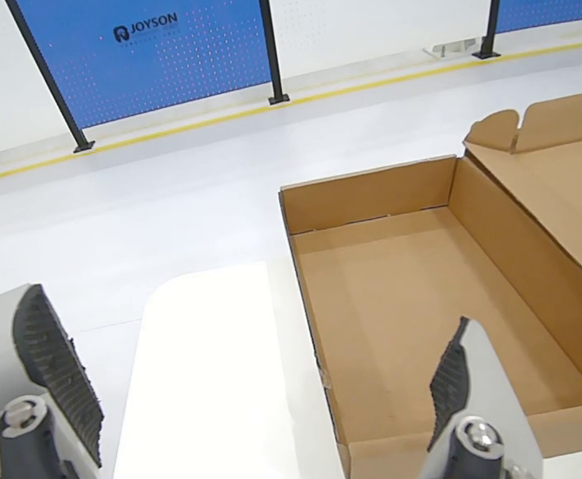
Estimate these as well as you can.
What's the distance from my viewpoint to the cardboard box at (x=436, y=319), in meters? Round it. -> 0.4 m
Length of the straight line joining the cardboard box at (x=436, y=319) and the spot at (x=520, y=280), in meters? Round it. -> 0.1 m
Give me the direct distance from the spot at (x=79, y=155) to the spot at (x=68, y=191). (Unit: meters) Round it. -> 0.5 m
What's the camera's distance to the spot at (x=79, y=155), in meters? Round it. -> 2.6 m
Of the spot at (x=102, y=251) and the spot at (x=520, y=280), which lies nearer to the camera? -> The spot at (x=520, y=280)
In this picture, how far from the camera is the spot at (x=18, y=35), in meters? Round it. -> 2.3 m
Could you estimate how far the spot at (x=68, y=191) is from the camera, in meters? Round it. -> 2.2 m
